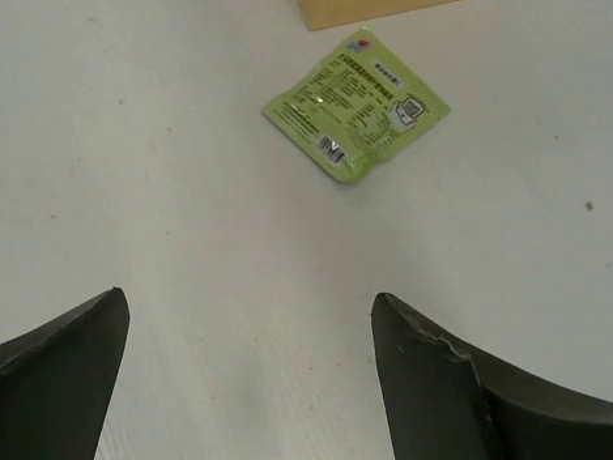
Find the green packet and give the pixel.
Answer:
(357, 107)

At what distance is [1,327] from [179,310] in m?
0.105

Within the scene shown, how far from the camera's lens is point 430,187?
0.360m

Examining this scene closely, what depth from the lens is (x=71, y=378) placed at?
10.3 cm

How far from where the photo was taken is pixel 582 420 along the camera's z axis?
60 mm

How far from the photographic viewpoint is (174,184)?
329mm

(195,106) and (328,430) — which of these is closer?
(328,430)

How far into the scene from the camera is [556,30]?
417 mm

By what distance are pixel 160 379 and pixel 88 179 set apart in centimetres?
13.5

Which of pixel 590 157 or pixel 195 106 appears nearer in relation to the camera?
pixel 195 106

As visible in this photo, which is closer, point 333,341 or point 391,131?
point 333,341

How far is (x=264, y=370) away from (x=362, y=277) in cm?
8.6

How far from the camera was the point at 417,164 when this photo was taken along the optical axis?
364 mm

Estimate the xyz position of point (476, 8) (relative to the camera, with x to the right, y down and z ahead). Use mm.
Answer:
(131, -171, 410)

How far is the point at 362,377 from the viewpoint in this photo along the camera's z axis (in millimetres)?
317

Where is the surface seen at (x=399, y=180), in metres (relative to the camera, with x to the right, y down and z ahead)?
(0.063, -0.033, 0.358)

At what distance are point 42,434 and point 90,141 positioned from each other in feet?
0.894

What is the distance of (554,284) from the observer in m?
0.357
